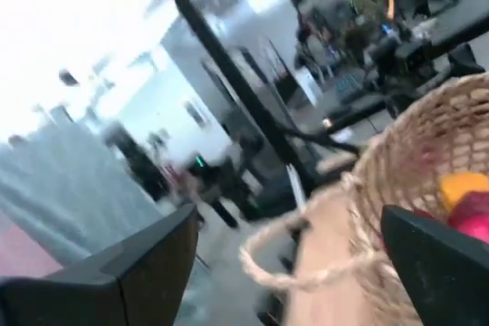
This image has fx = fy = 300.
<question>Along the gripper's pointing direction, would the basket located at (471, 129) lie beyond a 20 centimetres advance? Reply YES or NO.</question>
<answer>YES.</answer>
<question>Would you say the basket is left or right of the gripper?</question>
<answer>Right.</answer>
